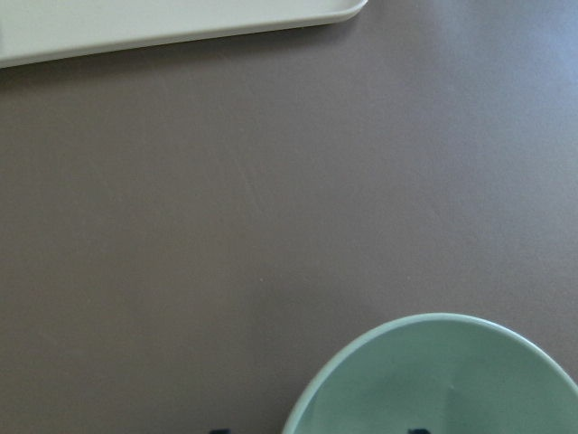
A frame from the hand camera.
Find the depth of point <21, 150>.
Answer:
Somewhere near 19.6 cm.
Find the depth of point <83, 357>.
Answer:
Somewhere near 17.6 cm.
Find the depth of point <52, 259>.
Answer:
Somewhere near 18.4 cm.
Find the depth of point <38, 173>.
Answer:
Somewhere near 19.4 cm.
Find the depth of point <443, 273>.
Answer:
Somewhere near 21.6 cm.
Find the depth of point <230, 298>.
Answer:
Somewhere near 19.3 cm.
